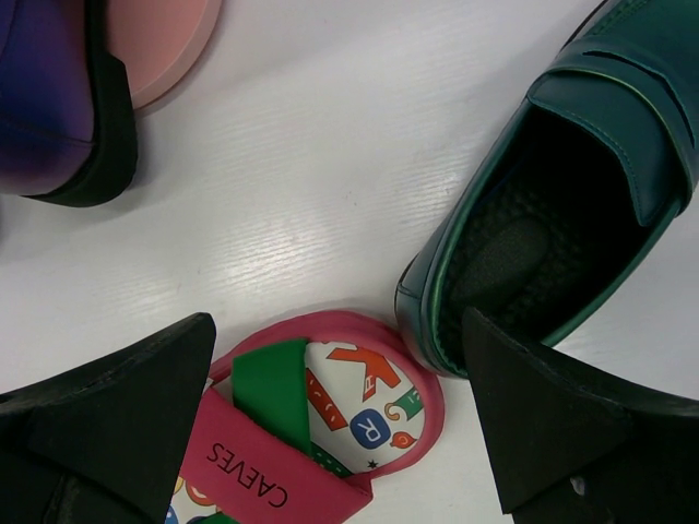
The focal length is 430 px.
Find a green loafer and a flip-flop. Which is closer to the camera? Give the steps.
Green loafer: at (588, 174), depth ≈ 22.3 cm
Flip-flop: at (335, 412), depth ≈ 24.9 cm
Depths: 22.3 < 24.9
Closer: green loafer
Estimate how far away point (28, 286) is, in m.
0.308
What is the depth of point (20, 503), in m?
0.066
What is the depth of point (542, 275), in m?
0.226
